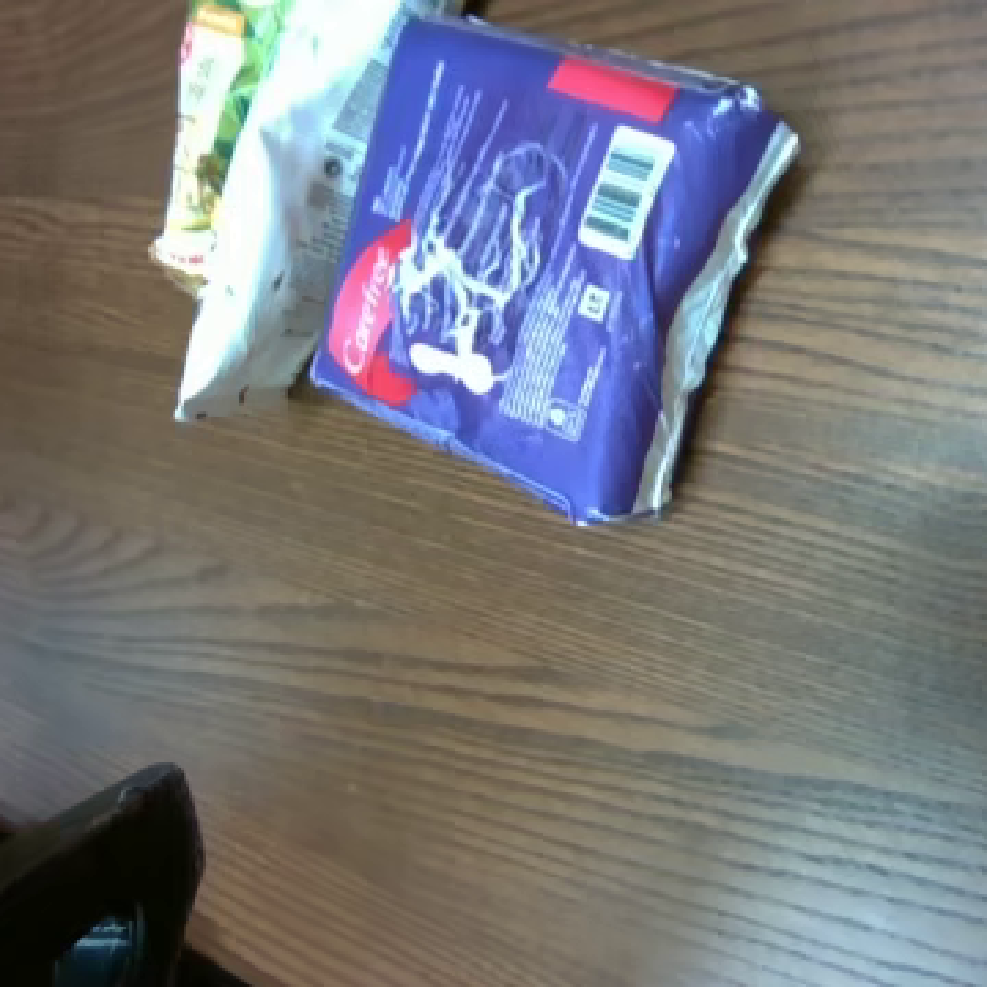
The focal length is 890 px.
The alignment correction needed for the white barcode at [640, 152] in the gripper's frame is 0.4 centimetres right and 5.4 centimetres up.
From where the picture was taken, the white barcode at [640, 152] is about 23.9 centimetres away.
